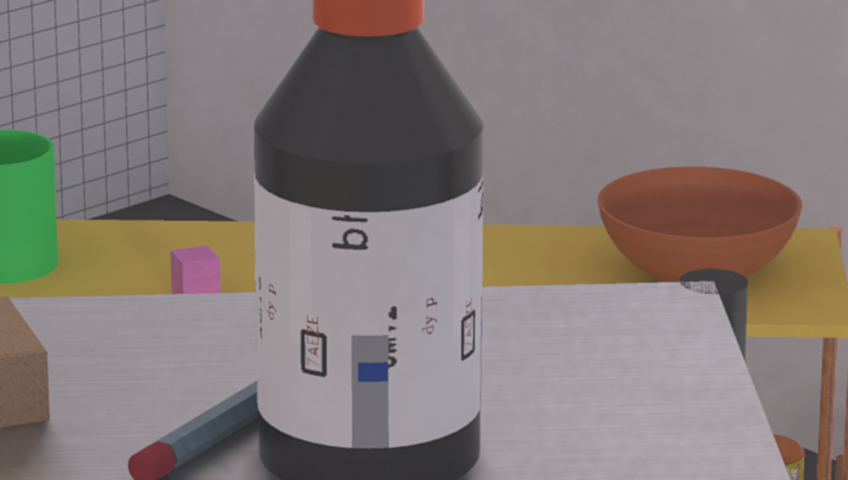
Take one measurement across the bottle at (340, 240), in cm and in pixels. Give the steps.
True span: about 6.2 cm
Endpoints: (255, 240), (482, 240)
Span in the image = 482 - 255 = 227 px
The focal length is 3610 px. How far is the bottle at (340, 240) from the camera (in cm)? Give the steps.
Depth = focal length * true span / span in the image = 3610 * 6.2 / 227 = 98.6 cm
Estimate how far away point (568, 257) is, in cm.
279.9
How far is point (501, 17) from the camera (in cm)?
473.8
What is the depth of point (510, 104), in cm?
476.8
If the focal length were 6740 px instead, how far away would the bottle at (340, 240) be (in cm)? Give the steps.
Depth = focal length * true span / span in the image = 6740 * 6.2 / 227 = 184.1 cm
